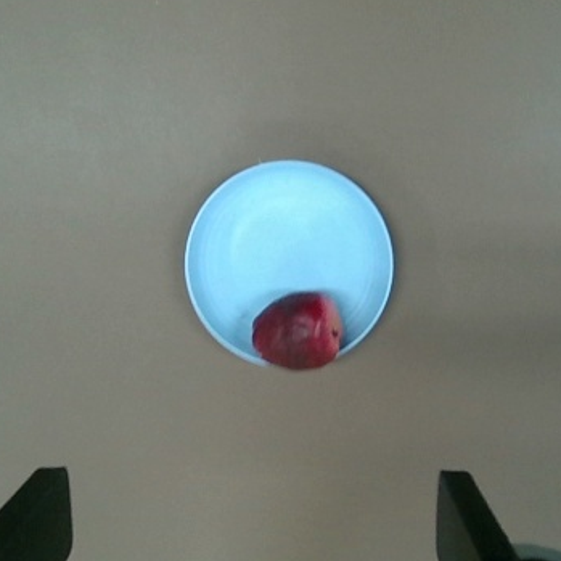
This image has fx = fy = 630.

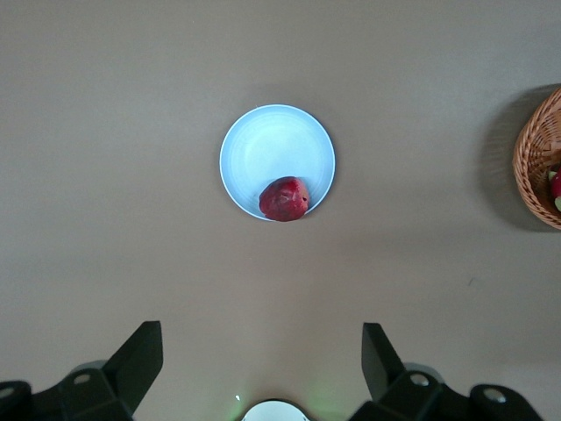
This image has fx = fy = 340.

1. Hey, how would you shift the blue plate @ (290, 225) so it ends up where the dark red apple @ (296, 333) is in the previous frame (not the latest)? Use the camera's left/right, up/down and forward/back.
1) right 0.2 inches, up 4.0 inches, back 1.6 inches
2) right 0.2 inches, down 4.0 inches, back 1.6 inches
2
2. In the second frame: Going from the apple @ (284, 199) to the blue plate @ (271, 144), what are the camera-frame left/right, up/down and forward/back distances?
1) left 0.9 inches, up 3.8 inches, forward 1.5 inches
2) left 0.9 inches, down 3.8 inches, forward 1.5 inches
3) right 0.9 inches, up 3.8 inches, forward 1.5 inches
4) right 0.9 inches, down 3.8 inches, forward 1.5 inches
1
